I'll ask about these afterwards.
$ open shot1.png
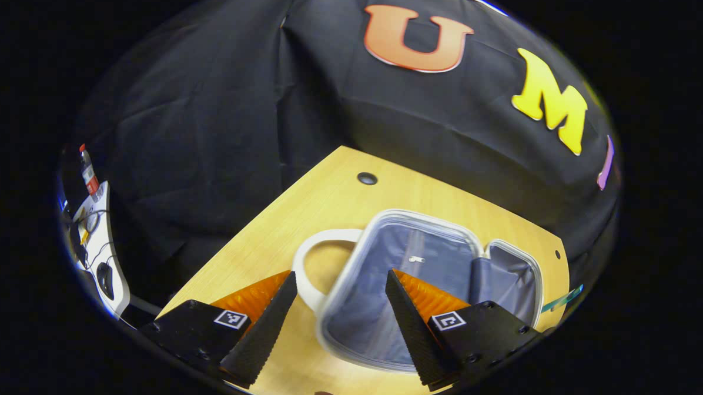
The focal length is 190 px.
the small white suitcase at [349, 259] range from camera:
8.4 inches
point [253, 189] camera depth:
22.5 inches
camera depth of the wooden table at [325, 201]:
14.1 inches
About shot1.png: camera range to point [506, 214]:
18.3 inches
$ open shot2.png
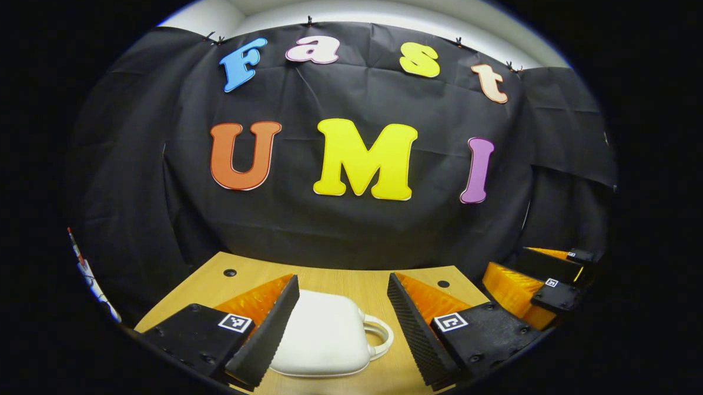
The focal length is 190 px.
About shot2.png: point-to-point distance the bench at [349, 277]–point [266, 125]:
27.3 inches
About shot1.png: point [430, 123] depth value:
16.6 inches
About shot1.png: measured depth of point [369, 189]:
16.3 inches
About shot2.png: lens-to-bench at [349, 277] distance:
25.1 inches
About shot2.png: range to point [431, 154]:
23.4 inches
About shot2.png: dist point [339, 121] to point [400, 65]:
14.8 inches
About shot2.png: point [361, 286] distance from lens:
23.2 inches
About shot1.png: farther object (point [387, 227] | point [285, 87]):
point [285, 87]
